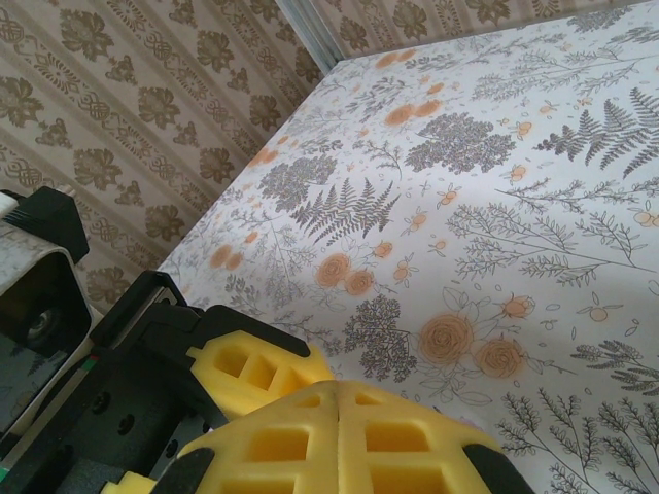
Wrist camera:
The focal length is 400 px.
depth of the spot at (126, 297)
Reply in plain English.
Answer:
The distance between the lens and the spot at (126, 297) is 150 mm.
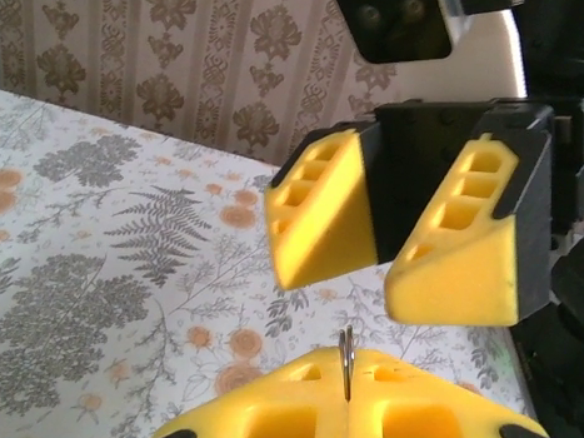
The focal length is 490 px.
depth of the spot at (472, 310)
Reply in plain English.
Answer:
The distance between the lens and the spot at (472, 310) is 131 mm.
